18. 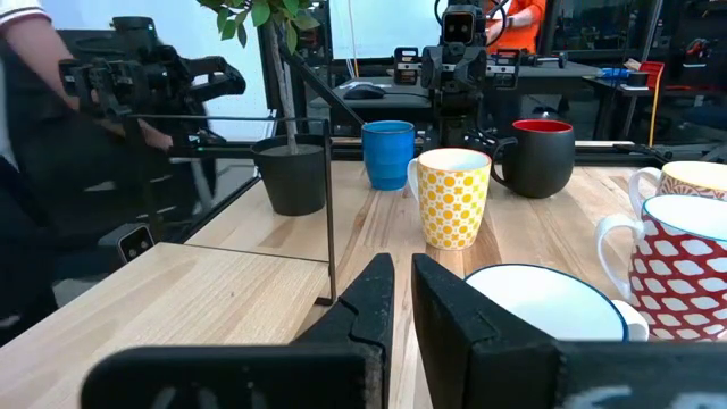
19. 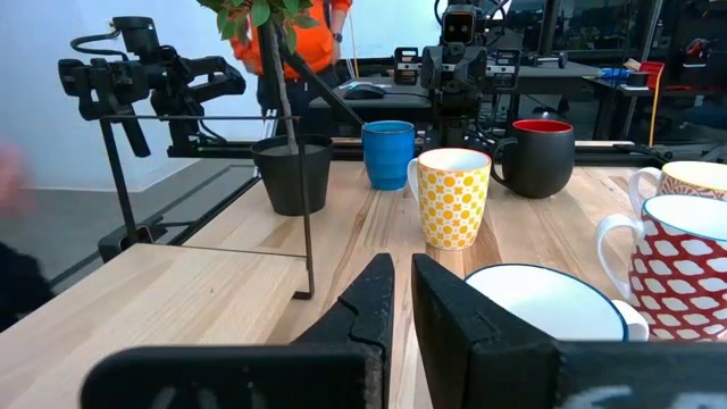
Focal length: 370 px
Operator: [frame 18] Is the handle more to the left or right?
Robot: right
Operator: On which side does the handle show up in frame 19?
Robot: right
